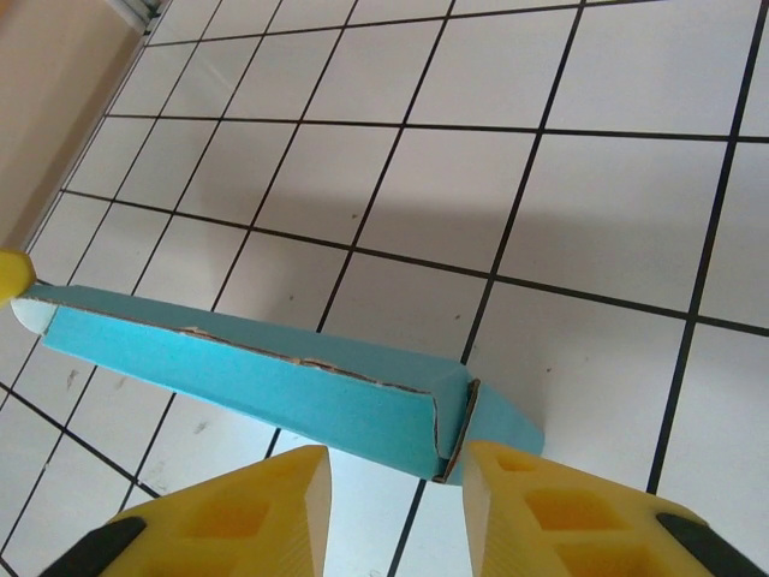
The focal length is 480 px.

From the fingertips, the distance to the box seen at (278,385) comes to 60 mm.
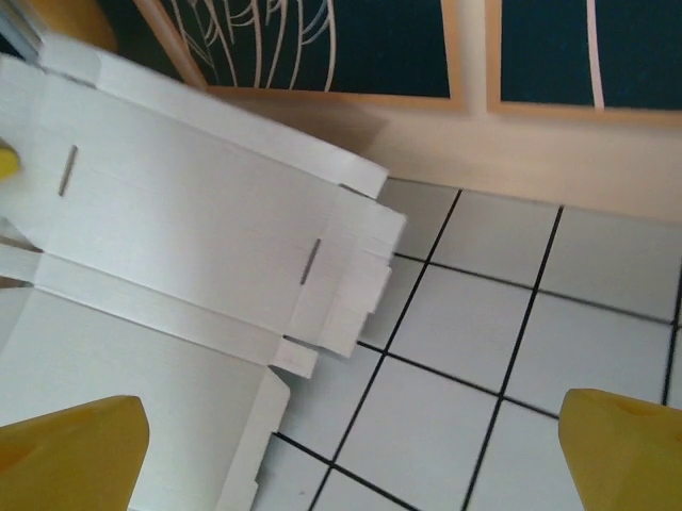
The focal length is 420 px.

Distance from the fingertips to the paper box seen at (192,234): 265 mm.
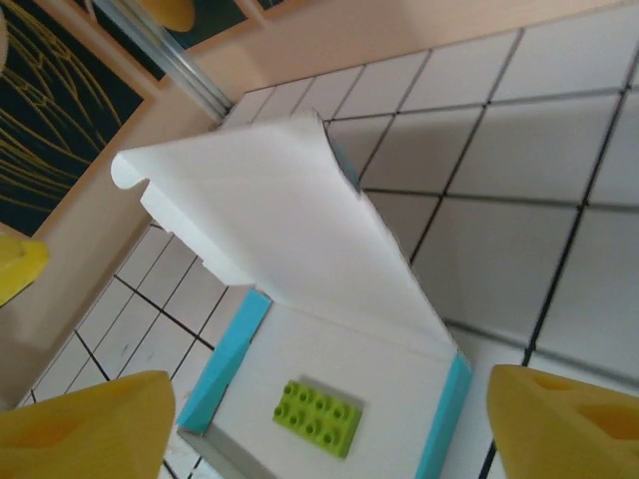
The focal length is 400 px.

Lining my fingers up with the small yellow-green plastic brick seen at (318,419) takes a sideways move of 3 mm left.
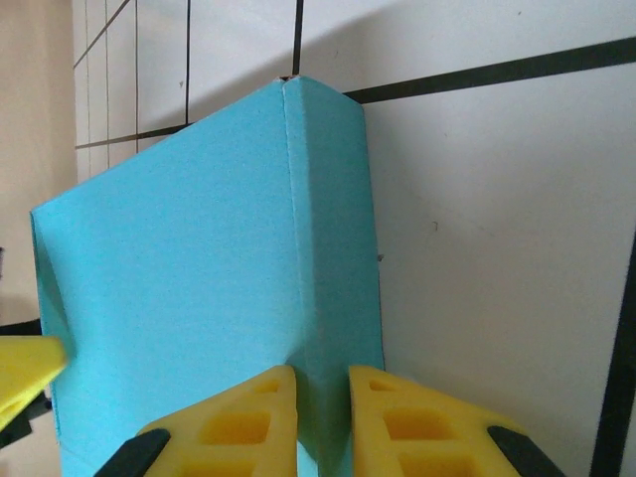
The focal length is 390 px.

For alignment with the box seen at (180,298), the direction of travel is left.
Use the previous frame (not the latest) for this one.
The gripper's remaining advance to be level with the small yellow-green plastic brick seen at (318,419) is 116 mm.
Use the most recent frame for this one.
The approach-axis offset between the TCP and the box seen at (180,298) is 34 mm.
